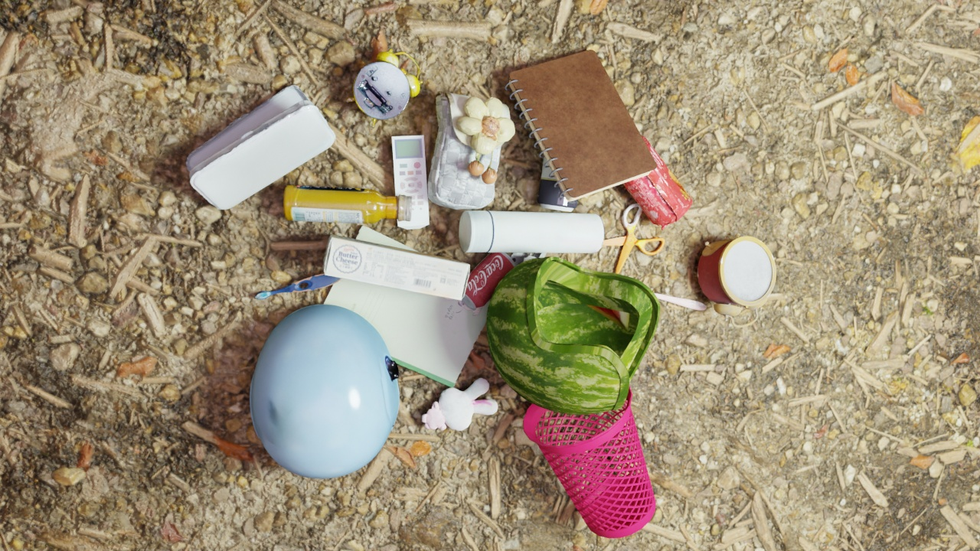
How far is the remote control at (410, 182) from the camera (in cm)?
109.5
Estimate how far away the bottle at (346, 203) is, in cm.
105.5
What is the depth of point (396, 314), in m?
1.127
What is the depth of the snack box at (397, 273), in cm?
105.9
